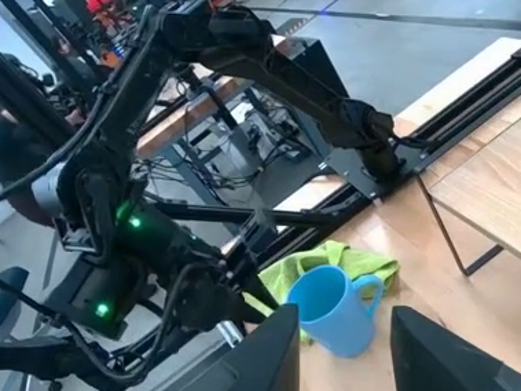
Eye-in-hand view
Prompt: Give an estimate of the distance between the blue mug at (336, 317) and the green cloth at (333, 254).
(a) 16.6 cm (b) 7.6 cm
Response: (a) 16.6 cm

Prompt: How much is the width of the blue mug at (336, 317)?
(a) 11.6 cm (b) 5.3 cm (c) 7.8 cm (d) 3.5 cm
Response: (a) 11.6 cm

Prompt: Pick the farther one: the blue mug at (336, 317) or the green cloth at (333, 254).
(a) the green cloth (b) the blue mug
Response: (a) the green cloth

